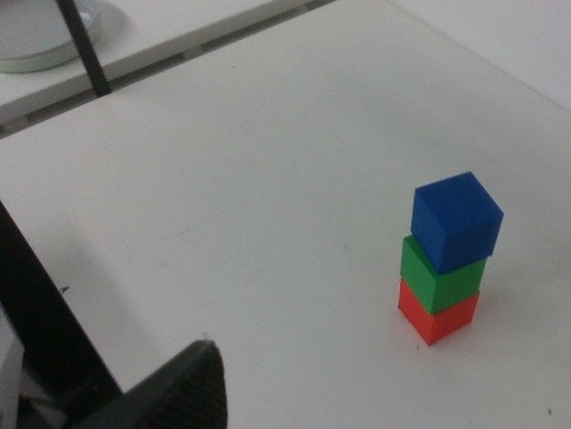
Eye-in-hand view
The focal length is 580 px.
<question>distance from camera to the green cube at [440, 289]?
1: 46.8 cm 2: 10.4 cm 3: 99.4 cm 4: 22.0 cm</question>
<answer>1: 46.8 cm</answer>
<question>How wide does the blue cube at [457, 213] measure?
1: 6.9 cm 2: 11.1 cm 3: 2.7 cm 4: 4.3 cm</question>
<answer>1: 6.9 cm</answer>
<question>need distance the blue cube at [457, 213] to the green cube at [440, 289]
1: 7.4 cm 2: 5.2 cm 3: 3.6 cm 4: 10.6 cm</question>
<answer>1: 7.4 cm</answer>
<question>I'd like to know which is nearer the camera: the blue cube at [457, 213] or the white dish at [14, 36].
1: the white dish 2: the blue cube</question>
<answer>2: the blue cube</answer>
